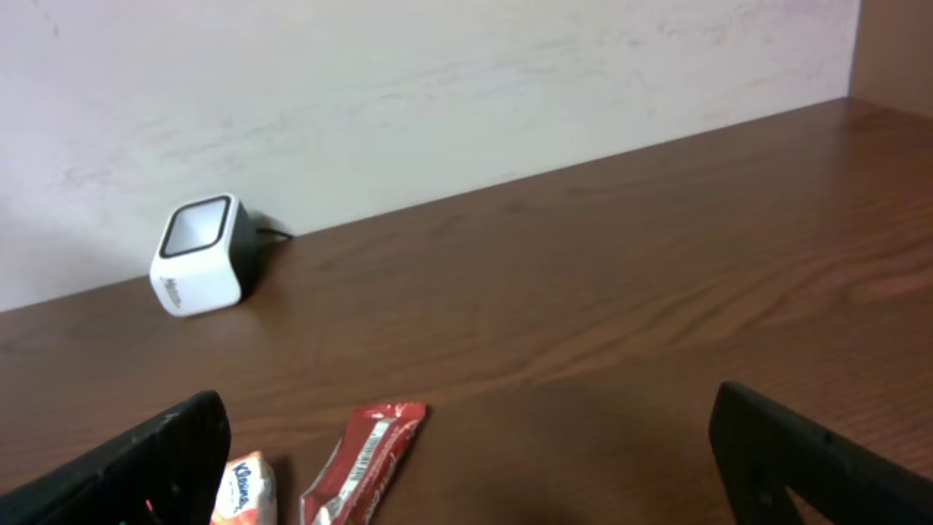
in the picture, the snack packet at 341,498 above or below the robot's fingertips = below
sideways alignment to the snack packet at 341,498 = left by 6.2 centimeters
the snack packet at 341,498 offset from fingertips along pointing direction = 9.7 centimeters
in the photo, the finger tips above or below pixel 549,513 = above
